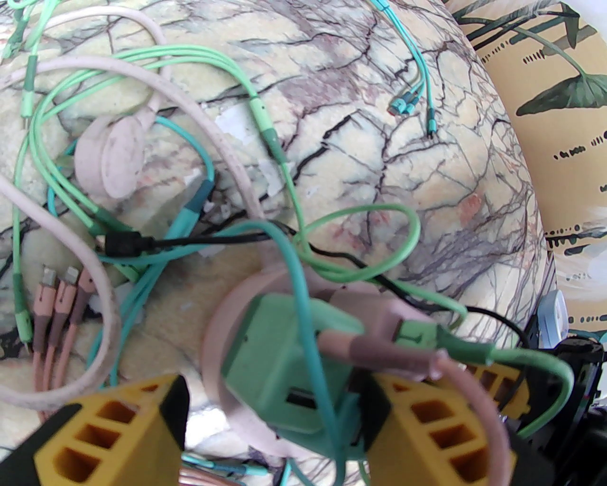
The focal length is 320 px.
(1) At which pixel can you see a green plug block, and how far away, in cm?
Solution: x=284, y=360, 9.1 cm
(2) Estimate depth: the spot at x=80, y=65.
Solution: 12.6 cm.
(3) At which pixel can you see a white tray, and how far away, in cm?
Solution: I don't see a white tray.
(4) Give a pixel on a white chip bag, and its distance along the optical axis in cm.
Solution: I can't answer that: there isn't a white chip bag in the photo.
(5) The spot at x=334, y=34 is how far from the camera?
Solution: 22.4 cm.
